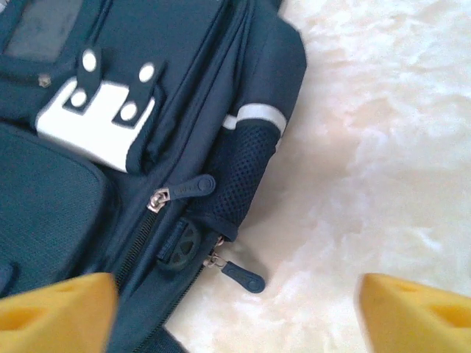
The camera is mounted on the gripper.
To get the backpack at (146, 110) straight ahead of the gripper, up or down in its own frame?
up
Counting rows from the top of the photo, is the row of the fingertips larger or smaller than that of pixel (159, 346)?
smaller
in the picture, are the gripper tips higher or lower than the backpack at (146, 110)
lower
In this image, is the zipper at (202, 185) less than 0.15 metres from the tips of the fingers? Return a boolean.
true
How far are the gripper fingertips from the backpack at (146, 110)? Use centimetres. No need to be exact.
16
